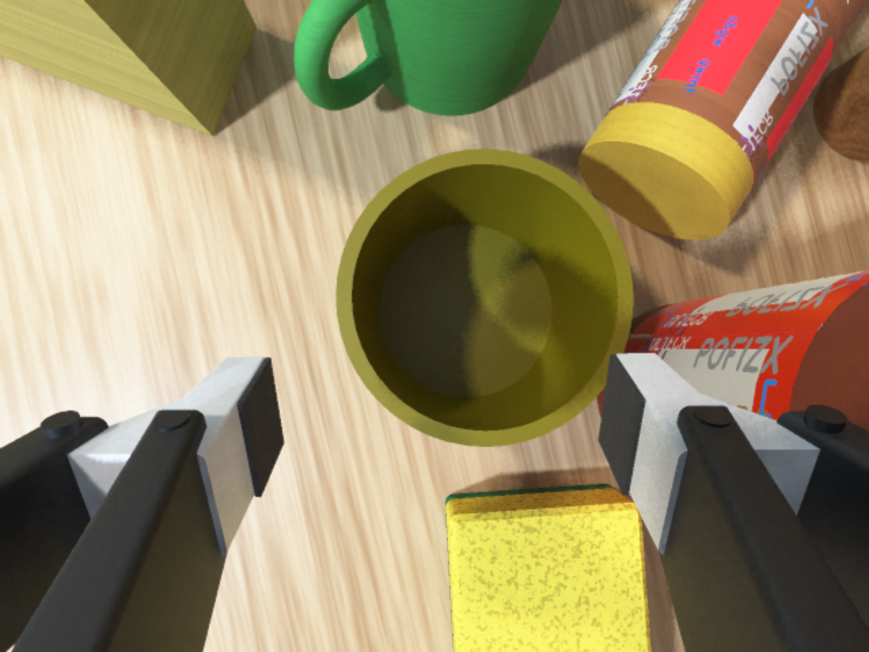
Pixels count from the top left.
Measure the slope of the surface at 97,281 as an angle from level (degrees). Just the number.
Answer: 0
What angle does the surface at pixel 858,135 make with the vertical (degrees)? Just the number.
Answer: 0
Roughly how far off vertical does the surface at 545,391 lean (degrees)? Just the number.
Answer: 4
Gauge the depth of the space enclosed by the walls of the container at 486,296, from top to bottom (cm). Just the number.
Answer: 5.7
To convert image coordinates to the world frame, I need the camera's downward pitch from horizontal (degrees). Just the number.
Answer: 87
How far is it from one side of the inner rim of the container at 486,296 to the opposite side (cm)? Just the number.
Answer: 7.5
